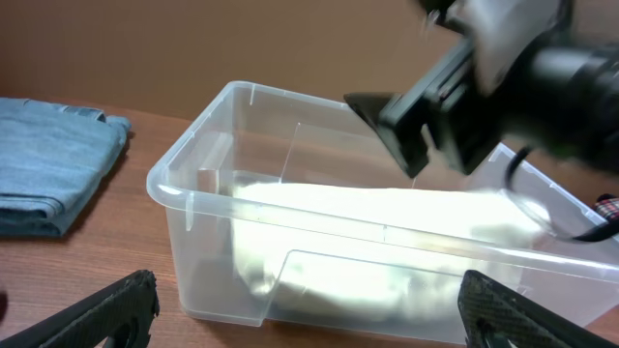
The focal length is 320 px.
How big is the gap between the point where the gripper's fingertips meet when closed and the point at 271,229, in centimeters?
10.8

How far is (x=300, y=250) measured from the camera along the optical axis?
21.2 centimetres

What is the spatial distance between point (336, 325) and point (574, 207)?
0.261 m

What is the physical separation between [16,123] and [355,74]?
1.604 ft

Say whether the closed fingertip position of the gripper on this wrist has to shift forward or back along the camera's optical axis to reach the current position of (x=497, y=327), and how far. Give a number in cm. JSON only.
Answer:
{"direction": "back", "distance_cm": 1.8}

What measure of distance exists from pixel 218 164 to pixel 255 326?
5.94 inches

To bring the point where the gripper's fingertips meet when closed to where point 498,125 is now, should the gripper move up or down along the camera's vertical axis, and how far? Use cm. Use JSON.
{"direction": "up", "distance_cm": 6.1}

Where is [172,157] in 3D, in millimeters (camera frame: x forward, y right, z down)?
(213, -94, -12)

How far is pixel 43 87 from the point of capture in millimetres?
559

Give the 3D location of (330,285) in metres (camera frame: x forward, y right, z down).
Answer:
(0.233, 0.014, 0.082)

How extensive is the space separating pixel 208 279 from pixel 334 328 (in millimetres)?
122

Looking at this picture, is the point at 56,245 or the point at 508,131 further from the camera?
the point at 56,245

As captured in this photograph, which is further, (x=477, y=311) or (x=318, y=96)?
(x=318, y=96)

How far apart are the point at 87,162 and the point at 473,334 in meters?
0.413

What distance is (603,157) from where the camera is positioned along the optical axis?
0.450ft

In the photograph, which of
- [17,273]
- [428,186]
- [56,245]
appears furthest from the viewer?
[428,186]

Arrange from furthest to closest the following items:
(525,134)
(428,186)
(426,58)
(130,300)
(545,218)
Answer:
(426,58) → (428,186) → (545,218) → (525,134) → (130,300)

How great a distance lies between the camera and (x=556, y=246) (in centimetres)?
31.7

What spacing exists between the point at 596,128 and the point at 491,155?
331mm

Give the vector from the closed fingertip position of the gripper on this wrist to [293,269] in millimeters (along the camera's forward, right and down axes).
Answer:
(128, -12, 33)

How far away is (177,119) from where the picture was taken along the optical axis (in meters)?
0.590

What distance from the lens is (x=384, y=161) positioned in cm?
46.8

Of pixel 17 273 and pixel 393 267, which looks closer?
pixel 393 267

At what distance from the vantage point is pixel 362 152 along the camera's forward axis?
1.508 ft

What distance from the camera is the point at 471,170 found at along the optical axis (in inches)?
7.35

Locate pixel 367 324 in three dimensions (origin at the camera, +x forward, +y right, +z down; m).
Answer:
(0.270, 0.048, 0.129)

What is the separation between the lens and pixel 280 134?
44.4cm
